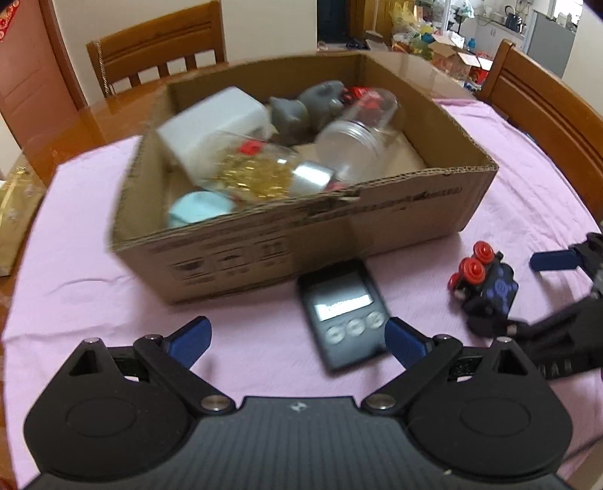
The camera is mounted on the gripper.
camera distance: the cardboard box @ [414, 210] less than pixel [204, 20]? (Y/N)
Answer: Y.
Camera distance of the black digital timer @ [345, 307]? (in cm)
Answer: Approx. 17.9 centimetres.
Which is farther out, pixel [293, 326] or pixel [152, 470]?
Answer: Pixel [293, 326].
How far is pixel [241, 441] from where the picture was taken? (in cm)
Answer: Approx. 4.7 centimetres.
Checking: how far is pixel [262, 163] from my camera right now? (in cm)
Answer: Approx. 16.8 centimetres.
